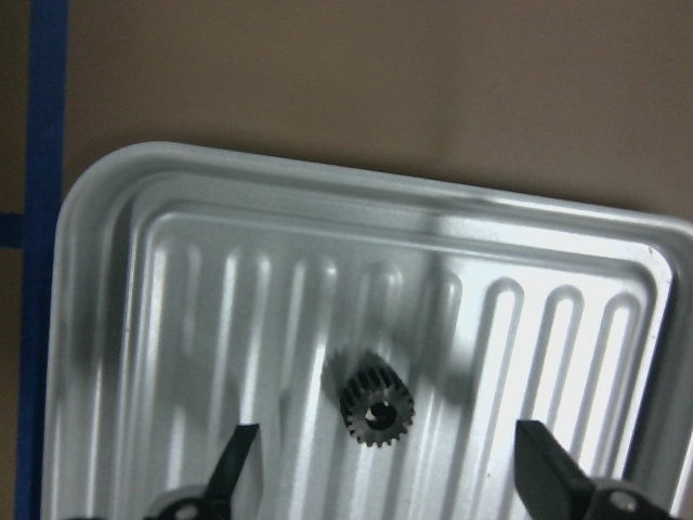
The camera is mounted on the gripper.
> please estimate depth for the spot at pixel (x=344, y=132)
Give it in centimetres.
approximately 15.3 cm
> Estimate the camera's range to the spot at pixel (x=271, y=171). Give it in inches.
approximately 5.8 in
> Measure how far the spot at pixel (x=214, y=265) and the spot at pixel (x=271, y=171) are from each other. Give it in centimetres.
approximately 3.4 cm
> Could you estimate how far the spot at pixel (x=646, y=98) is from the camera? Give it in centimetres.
approximately 16.0 cm
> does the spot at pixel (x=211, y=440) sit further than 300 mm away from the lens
no
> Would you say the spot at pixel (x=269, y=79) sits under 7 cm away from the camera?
no
